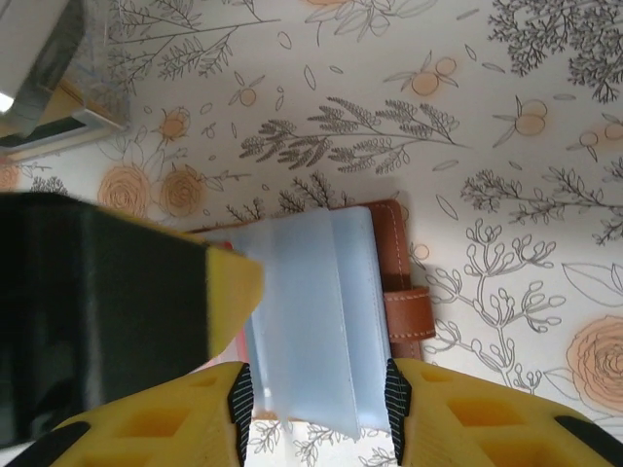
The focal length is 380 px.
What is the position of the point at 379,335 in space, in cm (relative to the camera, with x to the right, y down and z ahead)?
(2.8, 4.4, 16.3)

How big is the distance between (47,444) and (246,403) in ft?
0.133

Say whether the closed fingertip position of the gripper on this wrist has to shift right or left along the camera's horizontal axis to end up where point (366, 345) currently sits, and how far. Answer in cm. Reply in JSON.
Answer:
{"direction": "right", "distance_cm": 2.1}

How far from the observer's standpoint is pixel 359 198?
182mm

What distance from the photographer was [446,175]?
0.169 m

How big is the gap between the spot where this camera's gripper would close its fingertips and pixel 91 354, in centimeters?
5.9

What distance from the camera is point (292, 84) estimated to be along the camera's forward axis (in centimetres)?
19.1

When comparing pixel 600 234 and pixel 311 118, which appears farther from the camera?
pixel 311 118

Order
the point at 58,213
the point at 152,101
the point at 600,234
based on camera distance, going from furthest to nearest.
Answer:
the point at 152,101
the point at 600,234
the point at 58,213

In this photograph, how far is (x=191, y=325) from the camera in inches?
4.43

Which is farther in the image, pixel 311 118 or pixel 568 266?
pixel 311 118

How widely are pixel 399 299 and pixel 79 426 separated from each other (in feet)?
0.410

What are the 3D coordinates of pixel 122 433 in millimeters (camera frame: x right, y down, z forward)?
(-31, 32, 61)

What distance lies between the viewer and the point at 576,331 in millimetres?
155

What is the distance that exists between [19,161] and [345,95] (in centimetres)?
22.6

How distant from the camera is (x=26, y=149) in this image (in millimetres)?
247

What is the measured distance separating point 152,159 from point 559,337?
22.3 centimetres

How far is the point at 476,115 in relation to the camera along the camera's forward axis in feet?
0.541

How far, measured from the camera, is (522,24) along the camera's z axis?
0.519ft

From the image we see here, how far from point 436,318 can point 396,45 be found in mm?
127

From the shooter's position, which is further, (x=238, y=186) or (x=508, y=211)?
(x=238, y=186)

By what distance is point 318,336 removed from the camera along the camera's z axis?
0.172m

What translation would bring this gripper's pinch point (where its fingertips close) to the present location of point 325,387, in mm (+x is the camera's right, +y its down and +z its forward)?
(4, 35, 79)

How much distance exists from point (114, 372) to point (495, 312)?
147 mm

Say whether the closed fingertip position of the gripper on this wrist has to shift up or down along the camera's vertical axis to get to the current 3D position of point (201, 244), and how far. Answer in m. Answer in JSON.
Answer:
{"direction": "up", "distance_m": 0.032}

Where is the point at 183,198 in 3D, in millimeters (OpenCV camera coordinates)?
(-74, -19, 213)

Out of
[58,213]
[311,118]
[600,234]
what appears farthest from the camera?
[311,118]
